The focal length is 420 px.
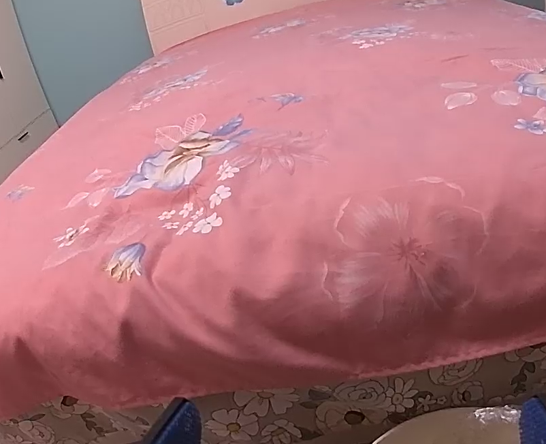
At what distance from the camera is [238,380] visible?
39.3 cm

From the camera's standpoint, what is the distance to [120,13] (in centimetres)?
219.4

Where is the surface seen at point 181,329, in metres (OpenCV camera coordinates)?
(-0.088, 0.096, 0.374)

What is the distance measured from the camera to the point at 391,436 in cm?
42.2

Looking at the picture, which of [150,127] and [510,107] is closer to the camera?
[510,107]

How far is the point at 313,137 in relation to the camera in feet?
1.714

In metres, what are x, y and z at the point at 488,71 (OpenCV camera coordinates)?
(0.342, -0.267, 0.603)

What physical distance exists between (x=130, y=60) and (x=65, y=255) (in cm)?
226.7

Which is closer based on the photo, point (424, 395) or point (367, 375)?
point (367, 375)

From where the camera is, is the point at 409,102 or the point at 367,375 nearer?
the point at 367,375

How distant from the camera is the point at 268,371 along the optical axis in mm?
382

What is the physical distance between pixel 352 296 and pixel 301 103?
398 mm

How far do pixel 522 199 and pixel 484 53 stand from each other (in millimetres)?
524

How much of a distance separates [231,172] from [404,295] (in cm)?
24.1

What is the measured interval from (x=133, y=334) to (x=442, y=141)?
380mm

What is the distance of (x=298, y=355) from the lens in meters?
0.373

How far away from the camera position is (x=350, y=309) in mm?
354

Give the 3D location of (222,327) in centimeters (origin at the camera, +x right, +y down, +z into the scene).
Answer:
(-4.8, 9.3, 36.8)

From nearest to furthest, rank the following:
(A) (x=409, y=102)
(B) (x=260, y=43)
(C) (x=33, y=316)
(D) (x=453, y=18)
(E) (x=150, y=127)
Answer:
(C) (x=33, y=316) < (A) (x=409, y=102) < (E) (x=150, y=127) < (D) (x=453, y=18) < (B) (x=260, y=43)

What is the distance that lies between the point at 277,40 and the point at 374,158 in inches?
42.77

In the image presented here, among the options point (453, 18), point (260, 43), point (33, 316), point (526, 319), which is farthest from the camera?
point (260, 43)

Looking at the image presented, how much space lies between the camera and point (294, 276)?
0.363 m

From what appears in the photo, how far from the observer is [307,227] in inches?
14.89
